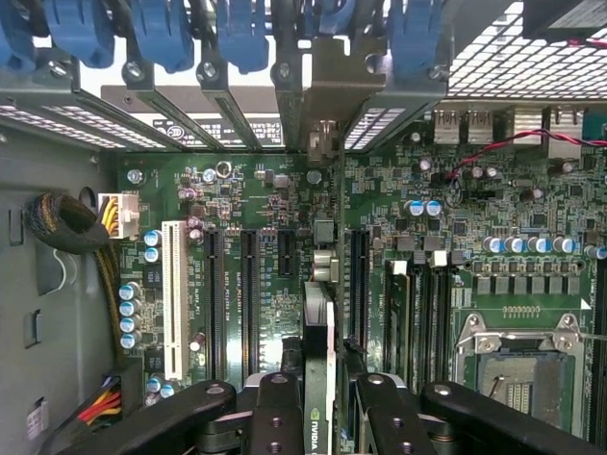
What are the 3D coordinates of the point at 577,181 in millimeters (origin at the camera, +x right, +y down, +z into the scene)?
(157, -27, 215)

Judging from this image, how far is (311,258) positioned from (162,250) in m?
0.082

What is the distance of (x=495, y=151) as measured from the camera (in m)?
0.209

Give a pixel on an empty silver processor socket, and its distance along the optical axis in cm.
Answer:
[519, 366], 21.7 cm

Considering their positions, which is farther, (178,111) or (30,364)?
(30,364)

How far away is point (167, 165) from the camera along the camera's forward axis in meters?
0.212

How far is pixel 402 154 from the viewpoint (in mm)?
213

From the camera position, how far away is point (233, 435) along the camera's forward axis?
0.090 m

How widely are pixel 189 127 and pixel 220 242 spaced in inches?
2.95

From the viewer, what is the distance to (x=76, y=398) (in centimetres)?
18.4

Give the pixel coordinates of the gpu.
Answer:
(319, 362)

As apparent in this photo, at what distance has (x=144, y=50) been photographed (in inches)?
3.65

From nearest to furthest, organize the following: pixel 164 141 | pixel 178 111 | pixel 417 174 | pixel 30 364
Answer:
pixel 178 111 → pixel 30 364 → pixel 164 141 → pixel 417 174

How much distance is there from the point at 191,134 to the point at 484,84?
5.00 inches

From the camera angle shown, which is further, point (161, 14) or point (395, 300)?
point (395, 300)

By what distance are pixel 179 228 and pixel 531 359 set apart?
0.700 feet

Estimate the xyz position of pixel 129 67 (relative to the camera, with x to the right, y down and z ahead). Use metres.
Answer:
(-0.047, -0.043, 0.101)

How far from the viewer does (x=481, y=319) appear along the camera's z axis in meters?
0.217

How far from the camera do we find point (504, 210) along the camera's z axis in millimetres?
215
